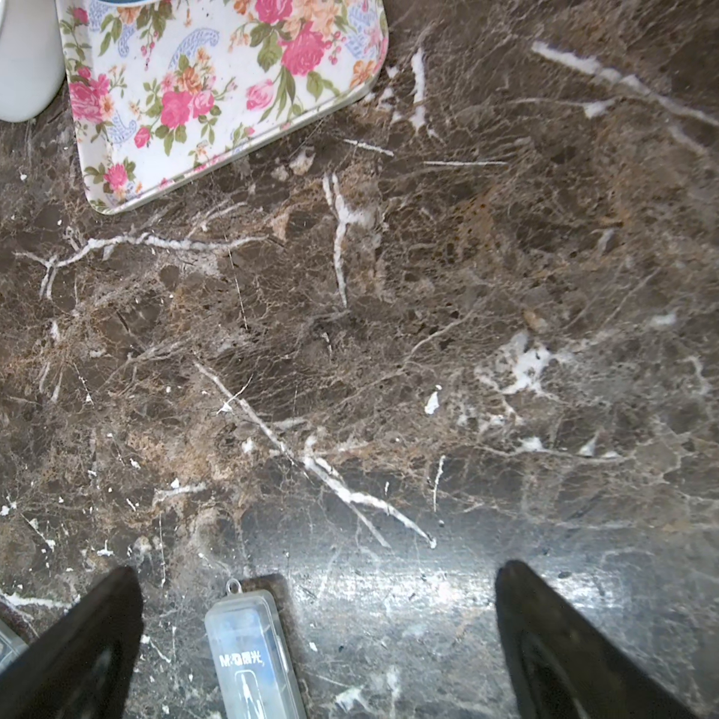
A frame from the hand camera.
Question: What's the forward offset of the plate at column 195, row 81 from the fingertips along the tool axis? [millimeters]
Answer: ~240 mm

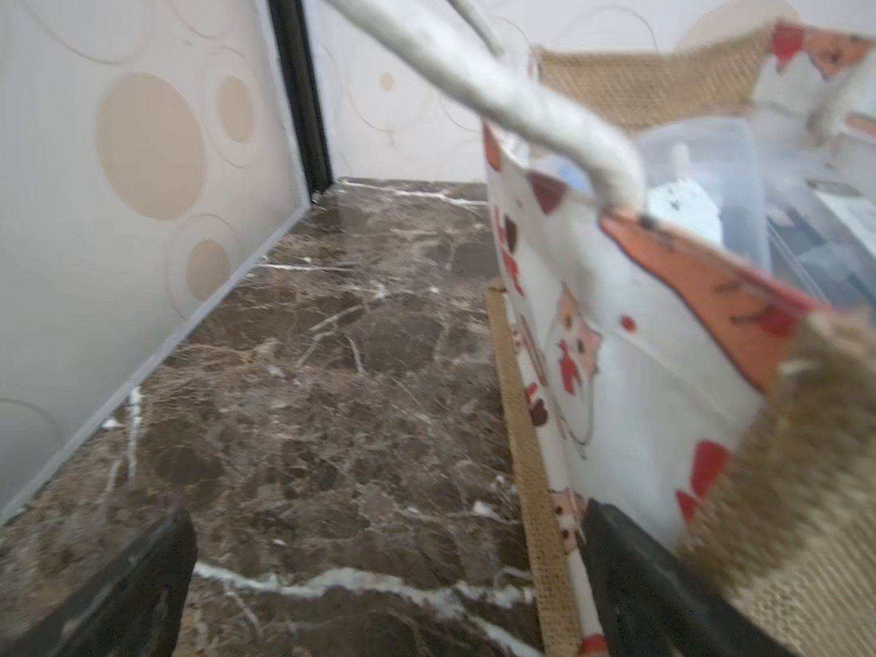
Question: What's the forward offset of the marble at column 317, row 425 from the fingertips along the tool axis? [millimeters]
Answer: ~109 mm

